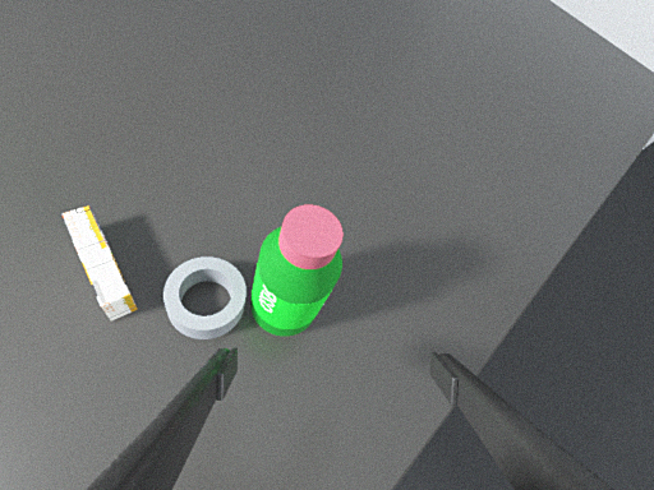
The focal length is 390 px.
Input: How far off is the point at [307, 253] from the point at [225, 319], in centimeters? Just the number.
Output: 8.7
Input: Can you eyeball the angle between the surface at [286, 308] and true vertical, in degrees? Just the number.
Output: 0
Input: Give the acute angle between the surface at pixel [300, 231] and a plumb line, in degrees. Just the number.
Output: 90
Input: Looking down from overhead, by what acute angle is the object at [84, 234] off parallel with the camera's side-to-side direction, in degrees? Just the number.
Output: 57
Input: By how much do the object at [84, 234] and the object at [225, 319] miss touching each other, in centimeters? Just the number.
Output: 1.7
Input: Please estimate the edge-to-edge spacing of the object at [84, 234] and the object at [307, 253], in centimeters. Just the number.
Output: 7.0
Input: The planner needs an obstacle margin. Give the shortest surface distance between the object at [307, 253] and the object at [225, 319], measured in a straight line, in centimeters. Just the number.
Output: 0.4
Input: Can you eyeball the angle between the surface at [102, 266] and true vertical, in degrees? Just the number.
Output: 90
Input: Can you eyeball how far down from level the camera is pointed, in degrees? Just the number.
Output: 57
